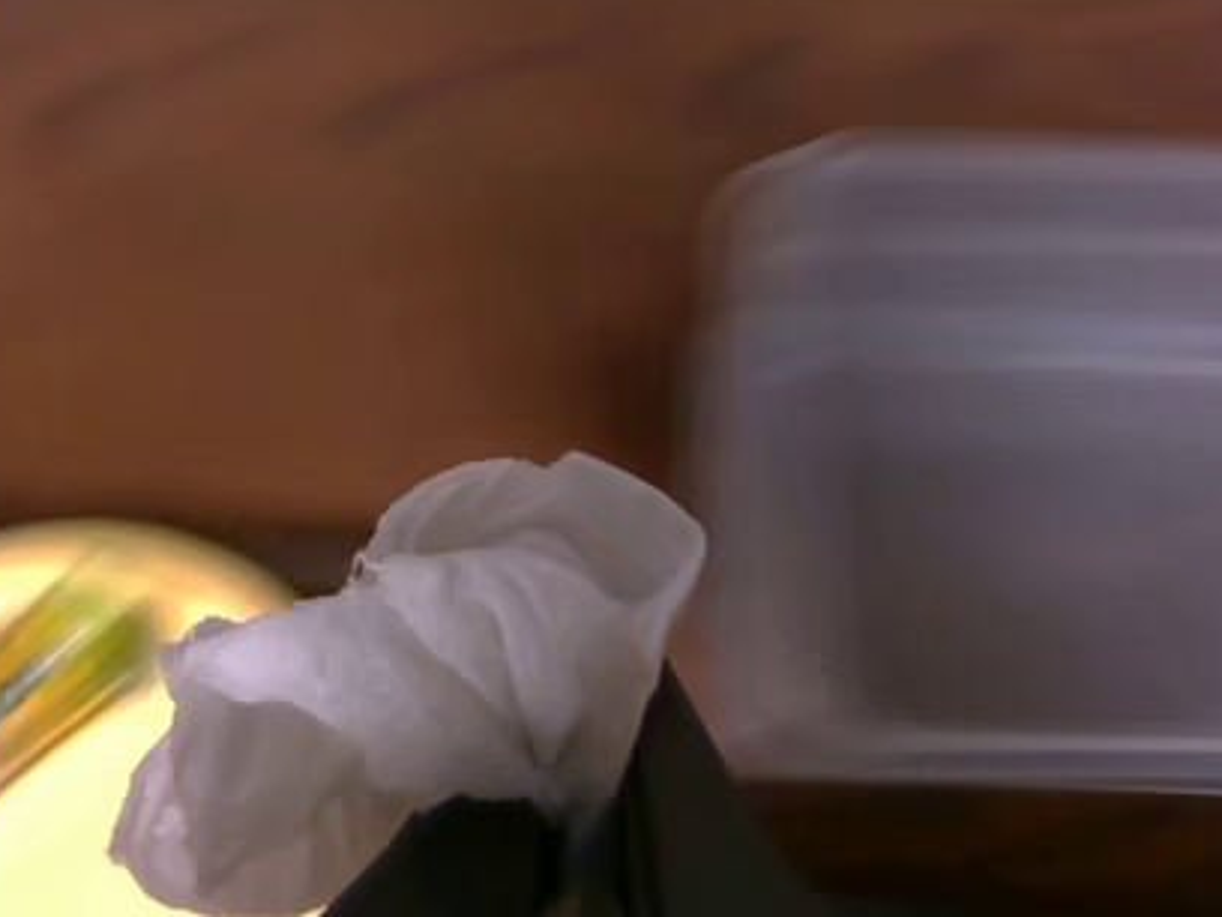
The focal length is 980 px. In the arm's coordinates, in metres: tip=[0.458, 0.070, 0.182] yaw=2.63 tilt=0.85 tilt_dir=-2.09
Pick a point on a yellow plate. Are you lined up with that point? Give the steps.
Yellow plate: at (19, 861)
Where the gripper would land, going straight down: (564, 779)
Error right in the picture ≈ -0.142 m
Error up in the picture ≈ -0.022 m
Picture right, in the arm's axes = (cos(yaw), sin(yaw)) = (cos(2.63), sin(2.63)) = (-0.872, 0.490)
Picture up, in the arm's axes = (-sin(yaw), cos(yaw)) = (-0.490, -0.872)
Move = error right · picture right + error up · picture up = -0.142 · (-0.872, 0.490) + (-0.022) · (-0.490, -0.872) = (0.135, -0.050) m
Target = tip + move = (0.458, 0.070) + (0.135, -0.050) = (0.593, 0.020) m
Distance to move = √(0.135² + (-0.050)²) = 0.144 m
Lined up (within 0.02 m)? 0.144 ≥ 0.02, so no
